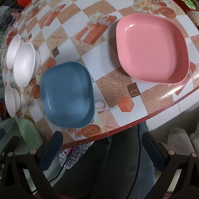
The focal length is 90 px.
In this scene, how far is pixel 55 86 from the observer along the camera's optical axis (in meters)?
0.208

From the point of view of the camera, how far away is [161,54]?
0.138 meters

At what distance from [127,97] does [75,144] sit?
189mm

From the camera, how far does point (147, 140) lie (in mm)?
85

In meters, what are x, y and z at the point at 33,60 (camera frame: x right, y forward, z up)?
(-0.153, 0.167, 0.093)

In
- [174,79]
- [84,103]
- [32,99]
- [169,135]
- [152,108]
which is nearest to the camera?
[174,79]

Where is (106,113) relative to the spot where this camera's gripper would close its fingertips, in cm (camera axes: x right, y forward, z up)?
(1.0, 6.4, 1.4)

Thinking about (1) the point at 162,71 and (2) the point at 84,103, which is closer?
(1) the point at 162,71

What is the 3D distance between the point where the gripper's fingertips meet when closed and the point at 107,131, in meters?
0.079

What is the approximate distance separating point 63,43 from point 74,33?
0.035 metres

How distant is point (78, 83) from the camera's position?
0.627ft

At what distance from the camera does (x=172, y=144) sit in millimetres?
508

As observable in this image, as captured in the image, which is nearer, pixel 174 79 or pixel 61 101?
pixel 174 79

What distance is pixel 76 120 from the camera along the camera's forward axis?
207 mm

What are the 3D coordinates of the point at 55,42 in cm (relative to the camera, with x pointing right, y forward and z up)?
(-11.1, 18.8, 14.6)

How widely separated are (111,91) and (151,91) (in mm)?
78

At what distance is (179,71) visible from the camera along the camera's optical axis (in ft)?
0.414

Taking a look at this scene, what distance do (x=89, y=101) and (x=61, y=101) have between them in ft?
0.237

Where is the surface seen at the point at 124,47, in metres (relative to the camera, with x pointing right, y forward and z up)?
(0.047, 0.156, 0.099)

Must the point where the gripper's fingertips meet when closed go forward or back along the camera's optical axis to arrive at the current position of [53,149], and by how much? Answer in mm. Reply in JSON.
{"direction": "back", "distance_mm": 50}

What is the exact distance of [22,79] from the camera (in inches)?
8.46

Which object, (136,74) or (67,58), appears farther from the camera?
(67,58)

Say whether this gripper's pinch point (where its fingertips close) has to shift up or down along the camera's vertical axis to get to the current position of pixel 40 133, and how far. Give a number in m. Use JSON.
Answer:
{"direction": "down", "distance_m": 0.077}

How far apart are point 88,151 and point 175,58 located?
0.440m

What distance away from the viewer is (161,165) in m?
0.052

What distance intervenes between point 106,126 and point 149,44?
19.2cm

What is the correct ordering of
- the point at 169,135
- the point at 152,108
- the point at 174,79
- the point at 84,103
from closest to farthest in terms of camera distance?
the point at 174,79 → the point at 152,108 → the point at 84,103 → the point at 169,135
